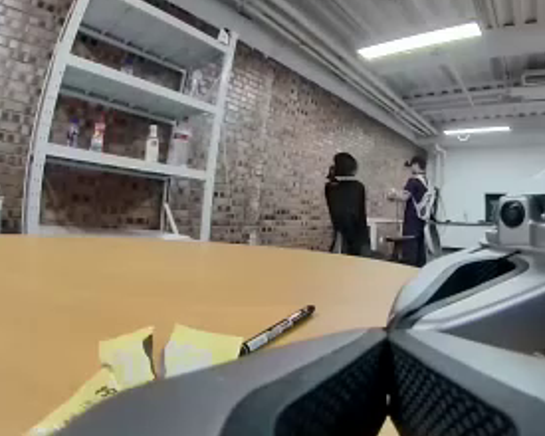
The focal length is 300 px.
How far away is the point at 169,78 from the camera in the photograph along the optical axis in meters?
2.228

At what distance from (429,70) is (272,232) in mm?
3048

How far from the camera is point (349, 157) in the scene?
1.938 meters

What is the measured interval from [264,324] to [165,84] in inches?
92.15

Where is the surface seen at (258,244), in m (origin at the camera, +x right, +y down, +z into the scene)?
(-0.136, 0.255, 2.958)

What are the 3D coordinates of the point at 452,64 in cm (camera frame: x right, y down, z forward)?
(199.6, -179.9, 273.1)

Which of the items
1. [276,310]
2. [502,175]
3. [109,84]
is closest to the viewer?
[276,310]

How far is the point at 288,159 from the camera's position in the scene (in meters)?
3.148

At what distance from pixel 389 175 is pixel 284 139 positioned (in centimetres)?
241.3

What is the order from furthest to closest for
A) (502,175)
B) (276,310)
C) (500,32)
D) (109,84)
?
1. (502,175)
2. (500,32)
3. (109,84)
4. (276,310)

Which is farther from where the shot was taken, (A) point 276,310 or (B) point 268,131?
(B) point 268,131

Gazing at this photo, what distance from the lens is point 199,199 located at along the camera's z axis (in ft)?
8.293

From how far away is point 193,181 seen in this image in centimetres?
247.9

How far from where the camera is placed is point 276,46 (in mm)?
2871

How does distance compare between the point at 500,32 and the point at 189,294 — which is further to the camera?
the point at 500,32

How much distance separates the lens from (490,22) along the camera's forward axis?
2.146 m

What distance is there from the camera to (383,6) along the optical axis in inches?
95.30

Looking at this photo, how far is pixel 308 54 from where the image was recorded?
3161 millimetres

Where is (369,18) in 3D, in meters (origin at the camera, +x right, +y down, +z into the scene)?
(0.923, -2.157, 2.683)

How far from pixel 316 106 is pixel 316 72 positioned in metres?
0.410

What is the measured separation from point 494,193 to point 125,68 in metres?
5.121

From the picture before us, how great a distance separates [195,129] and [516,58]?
12.637 feet

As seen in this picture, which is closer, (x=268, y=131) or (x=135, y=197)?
(x=135, y=197)
